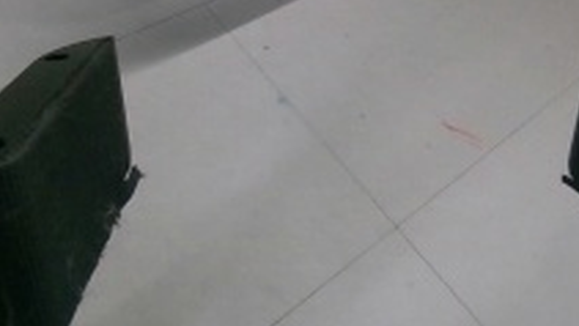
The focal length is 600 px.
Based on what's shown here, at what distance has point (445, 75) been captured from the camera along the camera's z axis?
0.20m

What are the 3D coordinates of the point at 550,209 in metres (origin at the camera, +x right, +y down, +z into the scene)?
(0.079, 0.014, 0.178)

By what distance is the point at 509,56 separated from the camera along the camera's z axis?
0.674ft

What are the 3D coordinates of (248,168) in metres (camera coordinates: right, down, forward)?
(-0.011, 0.001, 0.163)

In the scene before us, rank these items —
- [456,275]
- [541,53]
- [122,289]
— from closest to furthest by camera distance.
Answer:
[122,289] → [456,275] → [541,53]

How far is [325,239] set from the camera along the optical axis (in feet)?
0.52

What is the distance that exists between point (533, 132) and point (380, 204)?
64 millimetres

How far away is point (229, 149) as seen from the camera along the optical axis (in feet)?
0.54

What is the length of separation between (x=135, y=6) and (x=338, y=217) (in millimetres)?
89

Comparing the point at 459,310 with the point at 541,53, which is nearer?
the point at 459,310

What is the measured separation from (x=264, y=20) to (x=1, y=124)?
12.5 centimetres

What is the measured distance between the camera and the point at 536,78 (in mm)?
204

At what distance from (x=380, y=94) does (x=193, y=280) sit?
0.08 m

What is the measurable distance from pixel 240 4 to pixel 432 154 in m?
0.08

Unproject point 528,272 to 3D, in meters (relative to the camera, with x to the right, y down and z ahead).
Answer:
(0.067, 0.031, 0.166)

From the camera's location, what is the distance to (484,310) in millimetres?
157

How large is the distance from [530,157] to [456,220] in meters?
0.04

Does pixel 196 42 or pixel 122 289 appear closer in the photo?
pixel 122 289

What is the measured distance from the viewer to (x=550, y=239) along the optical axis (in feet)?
0.57

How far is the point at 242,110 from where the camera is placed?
0.17 meters

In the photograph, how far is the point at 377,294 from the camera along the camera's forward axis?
0.15 meters

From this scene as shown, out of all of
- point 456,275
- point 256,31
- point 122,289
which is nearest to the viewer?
point 122,289

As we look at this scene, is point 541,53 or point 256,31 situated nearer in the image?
point 256,31
